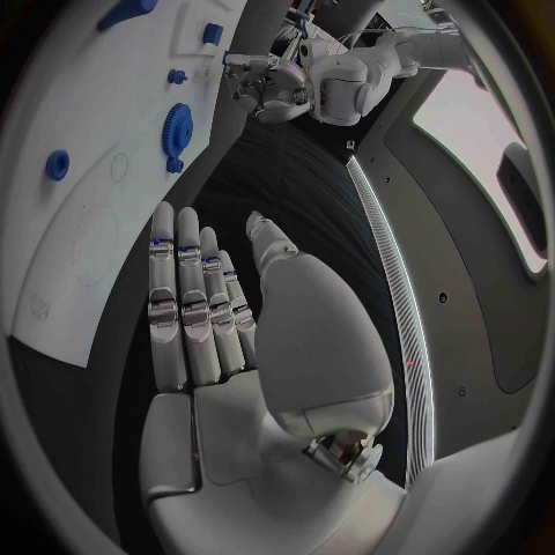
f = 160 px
Measured from the camera, the spot at (276, 138) is 138 cm away.
In this image, the depth of the spot at (399, 334) is roughly 104 cm.
Of the spot at (306, 146) and the spot at (242, 153), the one sitting further away is the spot at (306, 146).
The camera is separated from the spot at (334, 160) by 217 cm.
The camera sees the spot at (294, 127) at a depth of 195 cm.
